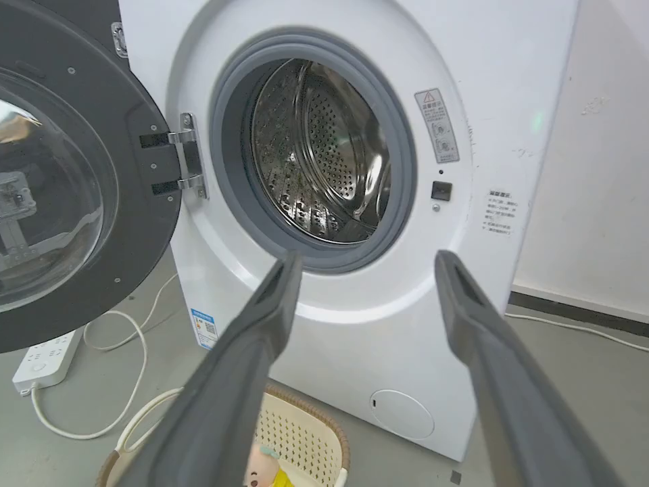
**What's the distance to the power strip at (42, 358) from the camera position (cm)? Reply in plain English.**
Somewhere near 80.1 centimeters.

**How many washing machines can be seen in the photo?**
There is one washing machine.

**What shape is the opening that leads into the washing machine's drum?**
Round, like a circle

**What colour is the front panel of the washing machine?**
The front panel of the washing machine is white.

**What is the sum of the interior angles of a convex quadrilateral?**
The interior angles of a convex quadrilateral add up to 360 degrees.

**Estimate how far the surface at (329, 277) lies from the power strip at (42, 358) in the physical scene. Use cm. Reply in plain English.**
Estimated: 73.7 centimeters.

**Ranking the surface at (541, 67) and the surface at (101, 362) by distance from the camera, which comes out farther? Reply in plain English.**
My answer is the surface at (101, 362).

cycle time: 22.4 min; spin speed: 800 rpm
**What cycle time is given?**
22.4 minutes

